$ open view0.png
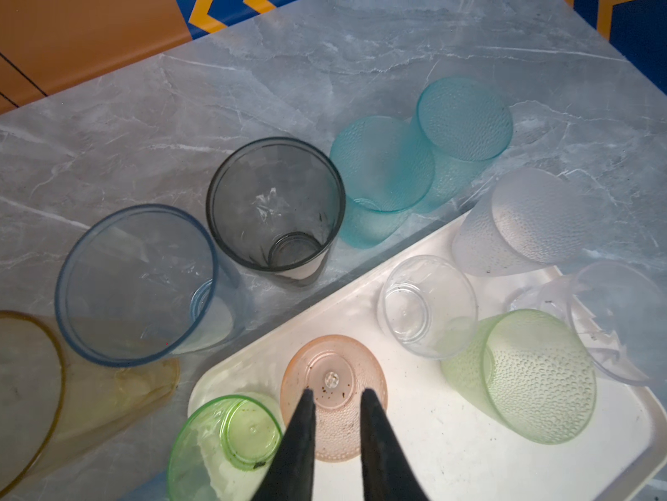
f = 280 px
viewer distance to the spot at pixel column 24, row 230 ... 12 in
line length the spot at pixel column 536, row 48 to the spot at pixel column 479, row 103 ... 12 in
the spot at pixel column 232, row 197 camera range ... 7 in
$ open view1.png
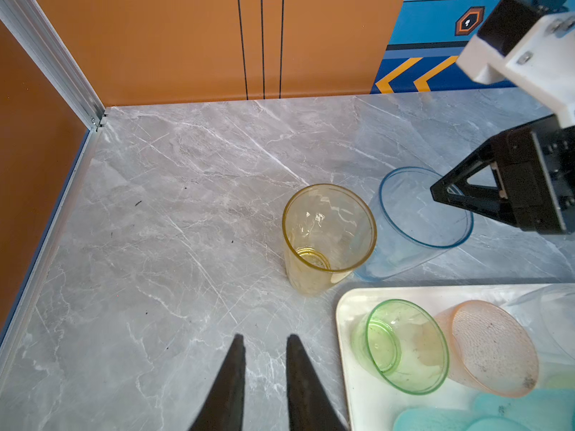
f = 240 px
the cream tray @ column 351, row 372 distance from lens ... 11 in
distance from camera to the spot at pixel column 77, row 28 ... 15 in
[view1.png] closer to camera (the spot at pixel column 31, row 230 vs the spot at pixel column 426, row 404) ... the spot at pixel column 426, row 404
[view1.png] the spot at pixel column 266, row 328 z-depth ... 12 in
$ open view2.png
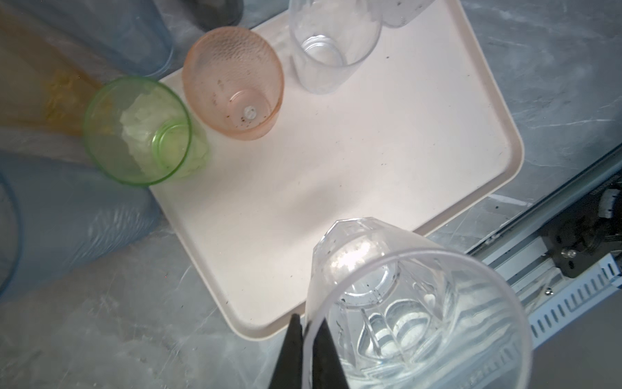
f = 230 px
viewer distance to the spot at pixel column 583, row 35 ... 12 in
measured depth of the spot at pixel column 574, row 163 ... 12 in
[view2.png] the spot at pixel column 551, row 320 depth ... 12 in
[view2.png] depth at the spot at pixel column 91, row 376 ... 10 in
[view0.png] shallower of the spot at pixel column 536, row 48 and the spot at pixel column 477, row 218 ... the spot at pixel column 477, row 218
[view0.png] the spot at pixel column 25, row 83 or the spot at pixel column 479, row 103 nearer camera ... the spot at pixel column 479, row 103
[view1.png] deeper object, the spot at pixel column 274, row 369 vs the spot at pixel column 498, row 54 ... the spot at pixel column 274, row 369
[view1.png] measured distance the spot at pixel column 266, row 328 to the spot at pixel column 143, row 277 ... 7 in
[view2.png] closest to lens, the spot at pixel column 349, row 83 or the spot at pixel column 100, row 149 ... the spot at pixel column 100, row 149
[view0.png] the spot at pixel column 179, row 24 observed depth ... 15 in
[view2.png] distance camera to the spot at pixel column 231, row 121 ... 10 in
